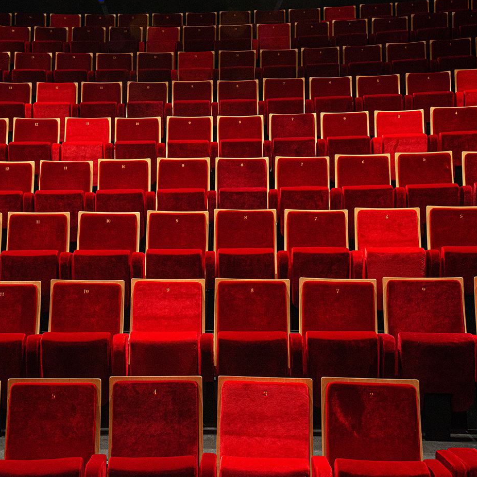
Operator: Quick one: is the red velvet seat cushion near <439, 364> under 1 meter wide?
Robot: yes
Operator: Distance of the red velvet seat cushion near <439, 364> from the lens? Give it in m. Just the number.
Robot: 4.54
